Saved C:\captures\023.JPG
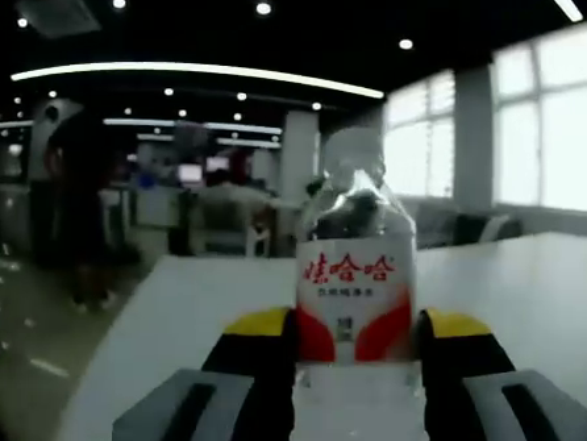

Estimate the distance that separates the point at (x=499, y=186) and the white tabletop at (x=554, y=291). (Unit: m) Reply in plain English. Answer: About 2.34 metres, straight-line.
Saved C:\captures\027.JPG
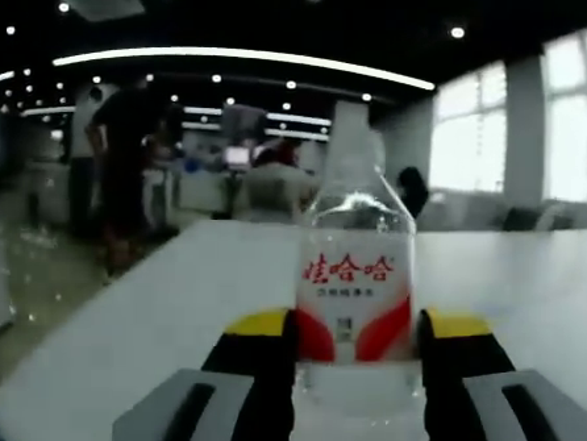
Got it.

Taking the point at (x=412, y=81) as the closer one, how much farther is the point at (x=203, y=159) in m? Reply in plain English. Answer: Close to 1.20 metres.
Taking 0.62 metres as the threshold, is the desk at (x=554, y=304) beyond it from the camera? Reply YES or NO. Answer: NO
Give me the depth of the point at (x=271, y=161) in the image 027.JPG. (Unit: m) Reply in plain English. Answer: 2.29 metres, roughly.
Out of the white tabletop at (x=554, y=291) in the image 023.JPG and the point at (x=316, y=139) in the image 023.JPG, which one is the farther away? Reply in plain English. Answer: The point at (x=316, y=139) in the image 023.JPG is farther.
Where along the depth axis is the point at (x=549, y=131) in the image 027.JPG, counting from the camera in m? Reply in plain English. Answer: The camera is 1.78 metres from the point at (x=549, y=131) in the image 027.JPG.
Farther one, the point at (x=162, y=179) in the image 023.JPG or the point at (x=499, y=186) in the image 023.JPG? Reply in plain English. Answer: The point at (x=162, y=179) in the image 023.JPG is deeper.
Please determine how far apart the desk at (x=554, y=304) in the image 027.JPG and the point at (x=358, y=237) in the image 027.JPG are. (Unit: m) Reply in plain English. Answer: Roughly 0.42 metres.
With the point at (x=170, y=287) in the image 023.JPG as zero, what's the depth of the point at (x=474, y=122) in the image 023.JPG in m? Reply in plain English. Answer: It's 1.88 metres farther away.
